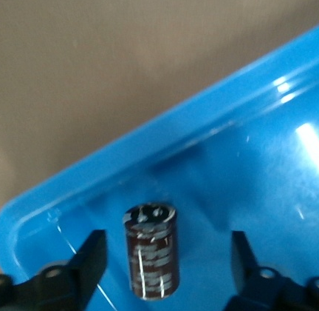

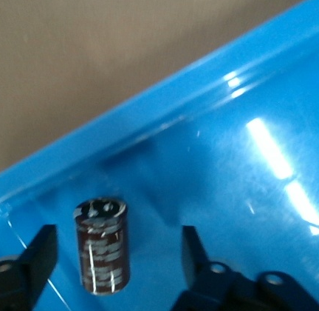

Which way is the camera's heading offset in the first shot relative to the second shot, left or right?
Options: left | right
left
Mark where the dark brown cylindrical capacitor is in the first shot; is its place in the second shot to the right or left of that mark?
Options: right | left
left
